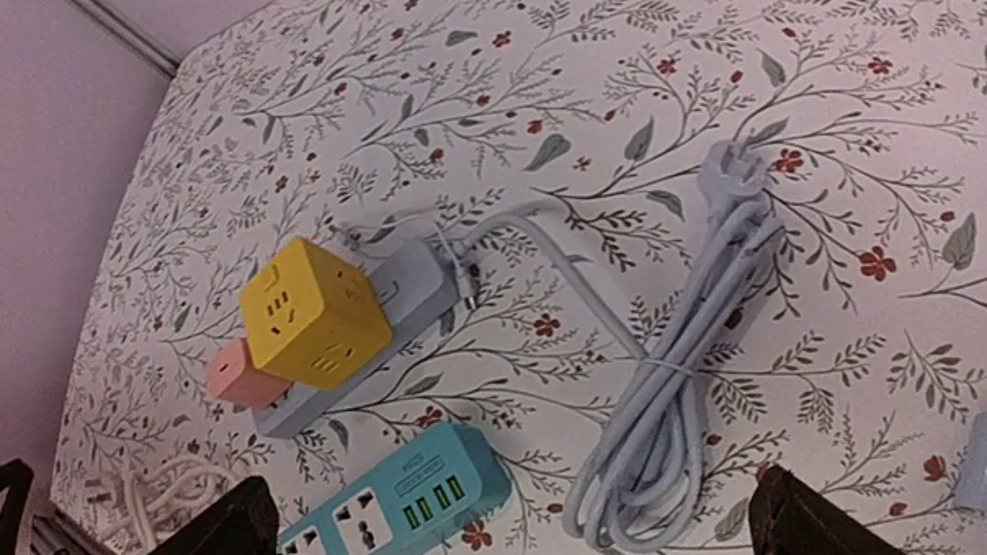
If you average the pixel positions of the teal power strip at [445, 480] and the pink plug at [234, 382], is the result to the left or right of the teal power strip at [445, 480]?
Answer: Left
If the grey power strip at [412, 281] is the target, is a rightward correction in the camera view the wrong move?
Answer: Yes
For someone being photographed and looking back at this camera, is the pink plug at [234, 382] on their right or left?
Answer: Right
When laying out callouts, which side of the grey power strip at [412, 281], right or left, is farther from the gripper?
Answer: Left
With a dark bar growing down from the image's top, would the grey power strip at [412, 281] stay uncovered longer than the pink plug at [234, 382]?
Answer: No
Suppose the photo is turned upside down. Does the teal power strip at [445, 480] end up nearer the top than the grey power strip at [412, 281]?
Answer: Yes
